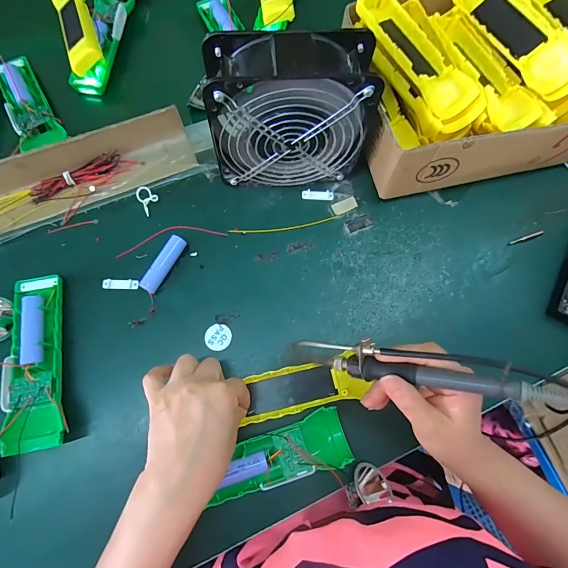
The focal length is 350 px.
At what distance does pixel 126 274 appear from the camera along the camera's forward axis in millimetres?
378

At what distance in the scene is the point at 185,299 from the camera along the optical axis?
37.4 cm

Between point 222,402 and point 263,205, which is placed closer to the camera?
point 222,402

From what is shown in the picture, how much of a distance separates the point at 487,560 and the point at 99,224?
443 millimetres

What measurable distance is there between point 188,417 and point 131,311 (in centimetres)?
15.8

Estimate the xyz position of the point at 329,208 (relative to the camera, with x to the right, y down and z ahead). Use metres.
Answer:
(0.054, -0.089, 0.409)

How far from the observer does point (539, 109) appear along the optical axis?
0.35 metres

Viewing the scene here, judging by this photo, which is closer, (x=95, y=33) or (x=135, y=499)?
(x=135, y=499)

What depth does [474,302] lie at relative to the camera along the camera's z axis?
1.260 feet

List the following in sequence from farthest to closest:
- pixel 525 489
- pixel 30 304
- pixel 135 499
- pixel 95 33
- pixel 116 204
pixel 95 33, pixel 116 204, pixel 30 304, pixel 525 489, pixel 135 499

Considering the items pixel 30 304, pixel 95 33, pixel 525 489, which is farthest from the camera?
pixel 95 33

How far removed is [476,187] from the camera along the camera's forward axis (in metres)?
0.42

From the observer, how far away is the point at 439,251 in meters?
0.40

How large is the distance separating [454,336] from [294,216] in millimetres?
220

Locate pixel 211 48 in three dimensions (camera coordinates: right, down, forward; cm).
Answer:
(-6.1, -20.0, 29.5)

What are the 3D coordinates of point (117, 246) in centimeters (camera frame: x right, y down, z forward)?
(-18.6, -4.2, 38.7)

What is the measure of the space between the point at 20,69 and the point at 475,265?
24.10 inches

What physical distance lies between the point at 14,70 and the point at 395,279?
533mm

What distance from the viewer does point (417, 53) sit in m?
0.38

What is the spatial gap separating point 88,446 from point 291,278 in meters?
0.26

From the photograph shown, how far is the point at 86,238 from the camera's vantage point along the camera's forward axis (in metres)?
0.39

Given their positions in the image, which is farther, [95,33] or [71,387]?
[95,33]

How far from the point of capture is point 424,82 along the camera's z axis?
349 millimetres
